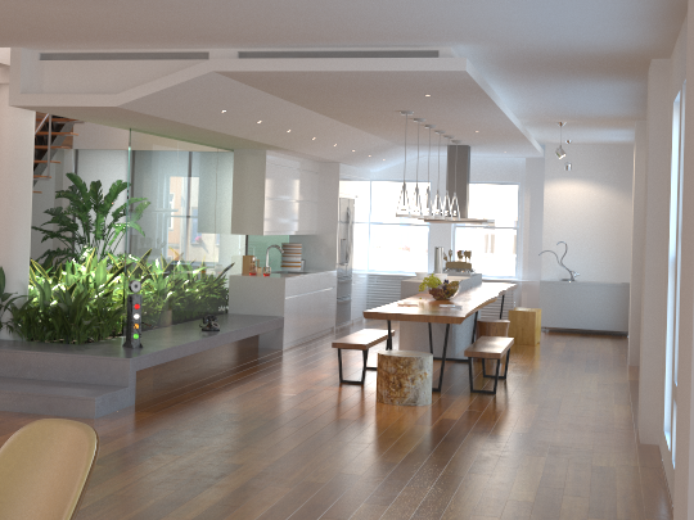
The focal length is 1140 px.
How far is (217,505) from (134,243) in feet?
16.0

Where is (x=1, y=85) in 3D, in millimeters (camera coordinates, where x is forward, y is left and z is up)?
(9664, 2986, 1510)

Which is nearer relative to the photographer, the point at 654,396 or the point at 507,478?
the point at 507,478

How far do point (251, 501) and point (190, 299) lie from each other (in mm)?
6068

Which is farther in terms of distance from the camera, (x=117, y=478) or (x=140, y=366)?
(x=140, y=366)

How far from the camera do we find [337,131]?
1254 centimetres

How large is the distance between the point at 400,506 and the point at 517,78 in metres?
4.46

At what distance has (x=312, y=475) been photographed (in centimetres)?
672

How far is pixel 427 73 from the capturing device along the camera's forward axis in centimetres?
784

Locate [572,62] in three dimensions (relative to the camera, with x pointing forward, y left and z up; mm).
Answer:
(8358, -1646, 1448)

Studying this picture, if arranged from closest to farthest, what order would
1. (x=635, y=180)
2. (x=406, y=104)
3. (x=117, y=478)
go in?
1. (x=117, y=478)
2. (x=406, y=104)
3. (x=635, y=180)

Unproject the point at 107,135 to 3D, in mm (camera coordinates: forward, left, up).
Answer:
(14031, 2990, 1553)

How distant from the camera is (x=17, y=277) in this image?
383 inches

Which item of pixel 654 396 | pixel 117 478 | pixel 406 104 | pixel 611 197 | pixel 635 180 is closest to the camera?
pixel 117 478

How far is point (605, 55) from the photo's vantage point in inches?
315

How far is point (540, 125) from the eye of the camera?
44.8 ft

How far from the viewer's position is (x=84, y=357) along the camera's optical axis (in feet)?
29.0

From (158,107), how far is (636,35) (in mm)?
3594

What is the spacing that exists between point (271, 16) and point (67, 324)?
393 centimetres

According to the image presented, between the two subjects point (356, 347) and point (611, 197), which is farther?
point (611, 197)

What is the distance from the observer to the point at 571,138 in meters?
15.5

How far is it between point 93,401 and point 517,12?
4.09 meters

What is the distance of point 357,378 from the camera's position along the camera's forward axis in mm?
10904
